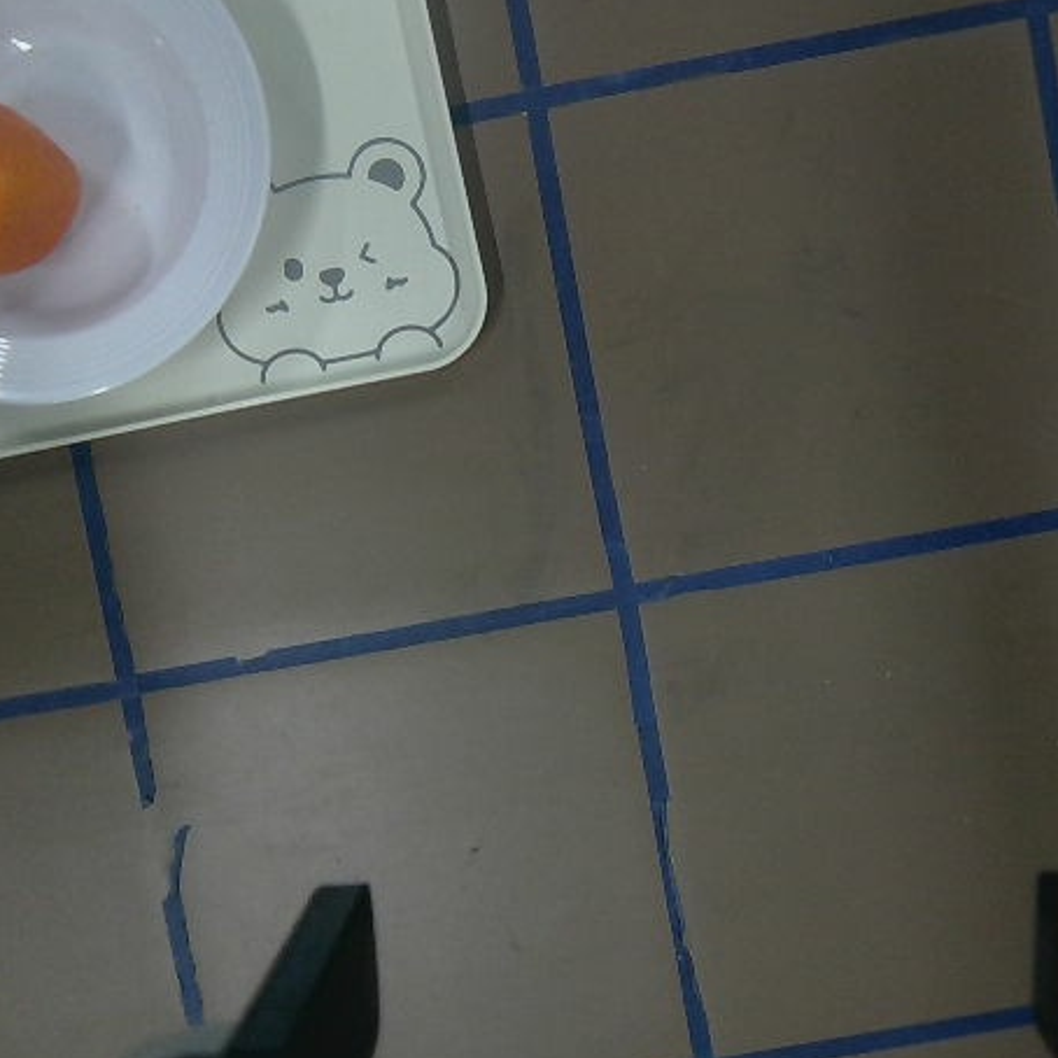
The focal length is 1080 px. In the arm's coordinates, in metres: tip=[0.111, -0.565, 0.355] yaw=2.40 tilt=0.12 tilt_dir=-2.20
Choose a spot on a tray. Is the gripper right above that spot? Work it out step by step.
Tray: pixel (362, 285)
Going straight down, the gripper lands at: (656, 636)
Gap right in the picture ≈ -0.136 m
Gap up in the picture ≈ 0.170 m
Picture right, in the arm's axes = (cos(yaw), sin(yaw)) = (cos(2.40), sin(2.40)) = (-0.737, 0.675)
Picture up, in the arm's axes = (-sin(yaw), cos(yaw)) = (-0.675, -0.737)
Move = gap right × picture right + gap up × picture up = -0.136 × (-0.737, 0.675) + 0.170 × (-0.675, -0.737) = (-0.015, -0.217) m
Goal = tip + move = (0.111, -0.565) + (-0.015, -0.217) = (0.096, -0.782) m
Distance to move = √((-0.015)² + (-0.217)²) = 0.218 m
Lined up (within 0.02 m)? 0.218 ≥ 0.02, so no
